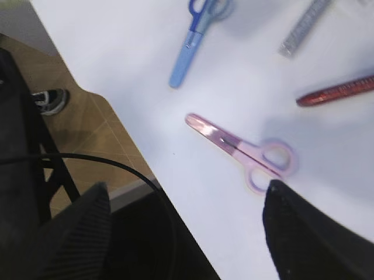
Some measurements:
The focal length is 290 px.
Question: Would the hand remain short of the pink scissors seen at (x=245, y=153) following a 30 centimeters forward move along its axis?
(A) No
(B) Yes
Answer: (A) No

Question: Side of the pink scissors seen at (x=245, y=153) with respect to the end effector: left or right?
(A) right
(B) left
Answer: (A) right

